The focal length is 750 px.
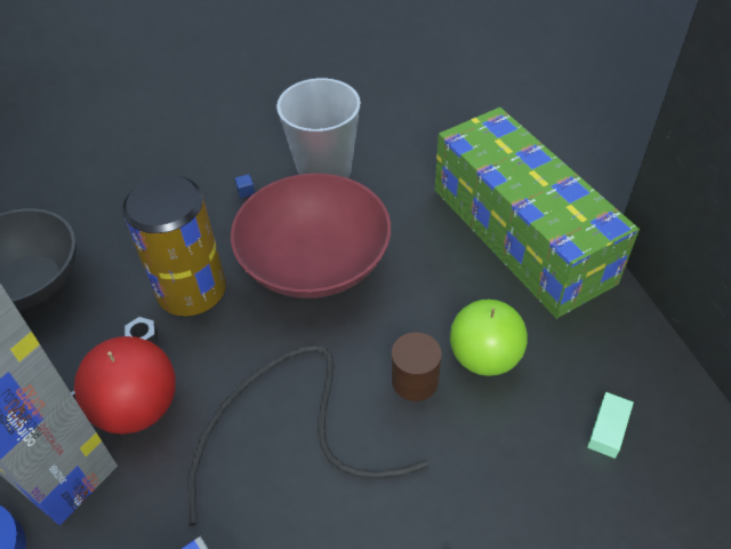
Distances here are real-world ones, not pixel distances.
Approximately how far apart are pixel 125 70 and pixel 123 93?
4.7cm

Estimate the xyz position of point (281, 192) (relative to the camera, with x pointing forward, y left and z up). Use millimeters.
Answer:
(749, 83, 81)

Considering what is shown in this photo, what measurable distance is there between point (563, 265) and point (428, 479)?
210 mm

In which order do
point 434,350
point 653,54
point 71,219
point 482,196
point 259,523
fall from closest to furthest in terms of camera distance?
1. point 259,523
2. point 434,350
3. point 482,196
4. point 71,219
5. point 653,54

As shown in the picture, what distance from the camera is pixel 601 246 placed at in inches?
25.01

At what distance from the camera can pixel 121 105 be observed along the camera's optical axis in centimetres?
89.5

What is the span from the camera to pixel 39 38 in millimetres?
988

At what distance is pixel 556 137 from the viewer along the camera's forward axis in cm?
84.0

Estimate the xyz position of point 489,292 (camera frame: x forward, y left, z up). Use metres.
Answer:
(0.706, -0.116, -0.017)

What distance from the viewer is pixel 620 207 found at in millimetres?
770

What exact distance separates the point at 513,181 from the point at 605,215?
8.7 centimetres

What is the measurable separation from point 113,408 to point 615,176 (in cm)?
54.8

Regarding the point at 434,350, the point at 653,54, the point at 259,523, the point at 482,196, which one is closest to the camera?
the point at 259,523

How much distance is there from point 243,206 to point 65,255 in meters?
0.18

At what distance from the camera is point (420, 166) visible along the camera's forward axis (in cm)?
81.6

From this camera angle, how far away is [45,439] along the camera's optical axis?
1.689 feet

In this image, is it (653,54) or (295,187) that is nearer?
(295,187)

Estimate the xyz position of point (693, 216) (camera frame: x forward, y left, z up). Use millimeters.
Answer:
(603, -263, 46)

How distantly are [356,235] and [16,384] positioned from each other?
1.184ft

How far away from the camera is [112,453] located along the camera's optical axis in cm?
61.2

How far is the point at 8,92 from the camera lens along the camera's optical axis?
917mm
